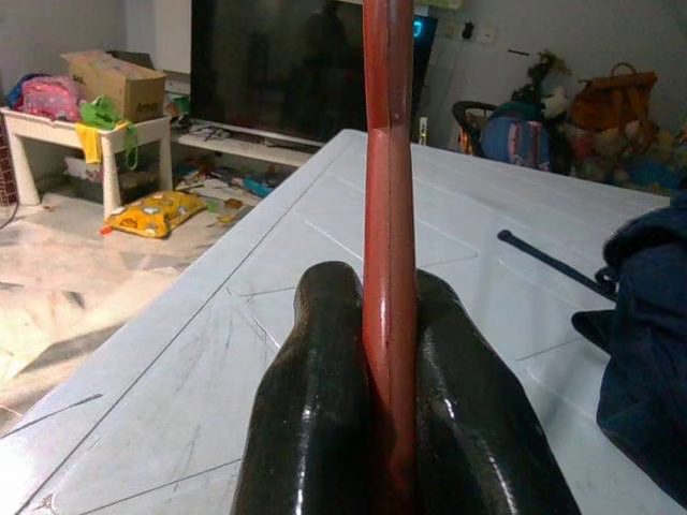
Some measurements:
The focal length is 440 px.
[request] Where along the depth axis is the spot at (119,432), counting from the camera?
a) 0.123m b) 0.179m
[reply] b
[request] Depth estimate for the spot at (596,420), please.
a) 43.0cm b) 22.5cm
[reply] b
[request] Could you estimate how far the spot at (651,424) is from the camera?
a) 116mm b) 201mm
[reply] b
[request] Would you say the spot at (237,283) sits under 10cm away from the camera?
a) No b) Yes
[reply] a
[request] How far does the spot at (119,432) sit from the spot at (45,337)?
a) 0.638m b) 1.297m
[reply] b
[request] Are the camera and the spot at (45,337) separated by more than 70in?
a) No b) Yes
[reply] a
